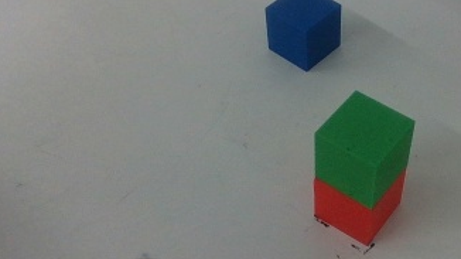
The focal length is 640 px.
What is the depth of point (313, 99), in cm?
58.6
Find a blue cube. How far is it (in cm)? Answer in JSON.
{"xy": [304, 13], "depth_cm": 58.2}
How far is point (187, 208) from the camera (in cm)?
50.6
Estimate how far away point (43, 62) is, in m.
0.602
